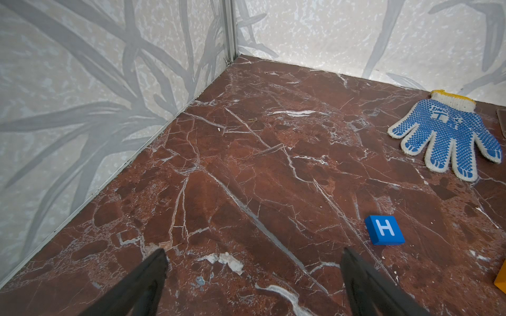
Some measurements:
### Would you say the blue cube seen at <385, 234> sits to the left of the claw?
No

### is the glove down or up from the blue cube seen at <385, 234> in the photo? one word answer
Up

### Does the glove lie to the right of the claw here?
Yes

